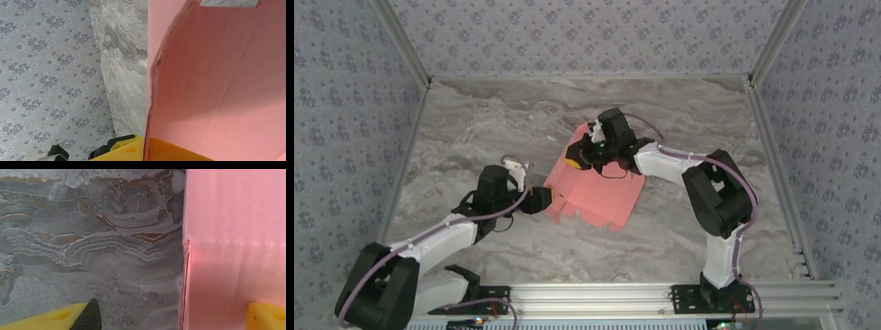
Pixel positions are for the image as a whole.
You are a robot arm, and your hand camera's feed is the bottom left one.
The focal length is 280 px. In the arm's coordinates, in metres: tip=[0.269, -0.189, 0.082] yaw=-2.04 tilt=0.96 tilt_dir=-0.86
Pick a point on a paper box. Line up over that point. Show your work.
Paper box: pixel (248, 187)
Where the gripper would land: (110, 324)
Error right in the image ≈ 0.010 m
Error up in the image ≈ 0.036 m
Image right, in the arm's axes = (cos(yaw), sin(yaw)) = (cos(-2.04), sin(-2.04)) = (-0.452, -0.892)
Image up, in the arm's axes = (-sin(yaw), cos(yaw)) = (0.892, -0.452)
Move = error right × image right + error up × image up = 0.010 × (-0.452, -0.892) + 0.036 × (0.892, -0.452) = (0.028, -0.025) m
New position = tip + move = (0.269, -0.189) + (0.028, -0.025) = (0.297, -0.214) m
Distance to move = √(0.028² + (-0.025)²) = 0.038 m
Lined up before the move (within 0.02 m)? 0.038 ≥ 0.02, so no
